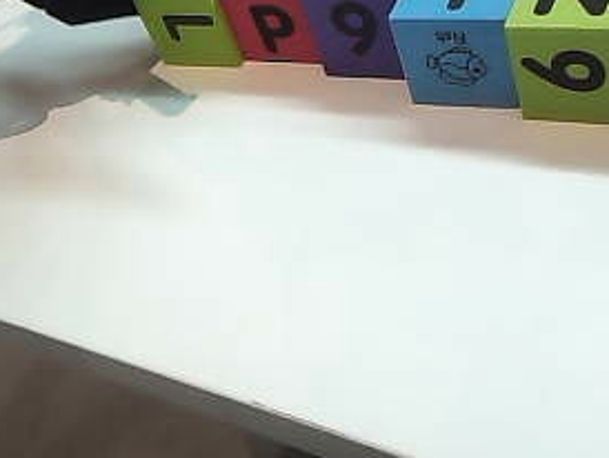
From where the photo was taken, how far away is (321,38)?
478 mm

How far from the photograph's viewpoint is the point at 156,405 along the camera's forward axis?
1.335 meters

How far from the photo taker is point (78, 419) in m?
1.359

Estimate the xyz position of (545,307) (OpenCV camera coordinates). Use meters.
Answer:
(0.085, 0.028, 0.378)

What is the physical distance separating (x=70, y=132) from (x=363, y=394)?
0.241 metres

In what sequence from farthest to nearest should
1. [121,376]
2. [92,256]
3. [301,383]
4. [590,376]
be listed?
[92,256], [121,376], [301,383], [590,376]

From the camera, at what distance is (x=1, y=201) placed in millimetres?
510

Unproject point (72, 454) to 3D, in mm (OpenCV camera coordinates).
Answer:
(-306, 299, 1323)

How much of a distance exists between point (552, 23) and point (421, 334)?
5.07 inches

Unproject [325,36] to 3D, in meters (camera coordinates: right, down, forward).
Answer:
(0.010, -0.090, 0.476)

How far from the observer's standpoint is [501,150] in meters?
0.434

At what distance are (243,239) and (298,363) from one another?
7.4cm

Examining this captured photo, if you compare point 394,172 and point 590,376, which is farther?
point 394,172

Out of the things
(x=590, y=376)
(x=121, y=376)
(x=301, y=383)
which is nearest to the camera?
(x=590, y=376)

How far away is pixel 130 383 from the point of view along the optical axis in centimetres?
43.1

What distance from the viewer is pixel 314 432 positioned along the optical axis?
0.375 meters

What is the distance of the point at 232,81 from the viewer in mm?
518

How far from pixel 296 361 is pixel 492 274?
0.081 metres

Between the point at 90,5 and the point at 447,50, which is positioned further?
the point at 90,5

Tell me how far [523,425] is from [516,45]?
5.96 inches

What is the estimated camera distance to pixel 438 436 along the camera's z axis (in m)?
0.356

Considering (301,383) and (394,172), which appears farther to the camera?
(394,172)

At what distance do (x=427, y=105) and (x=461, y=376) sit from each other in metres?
0.143
